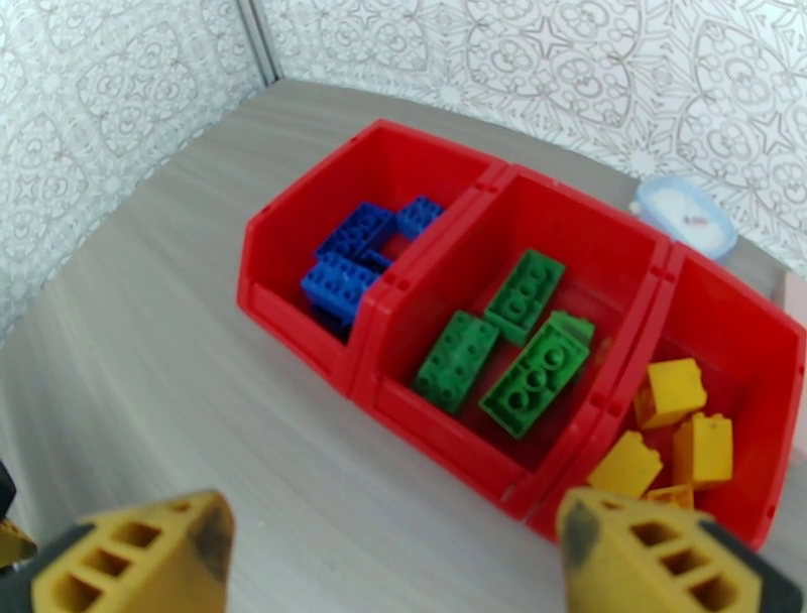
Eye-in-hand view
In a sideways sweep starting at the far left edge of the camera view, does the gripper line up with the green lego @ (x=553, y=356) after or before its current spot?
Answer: after
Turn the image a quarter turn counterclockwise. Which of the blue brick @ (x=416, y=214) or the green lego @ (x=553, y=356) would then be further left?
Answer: the blue brick
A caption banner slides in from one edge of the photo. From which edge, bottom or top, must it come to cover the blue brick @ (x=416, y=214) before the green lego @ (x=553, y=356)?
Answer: top
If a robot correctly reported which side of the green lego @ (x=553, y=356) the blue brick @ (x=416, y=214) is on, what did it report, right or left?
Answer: left
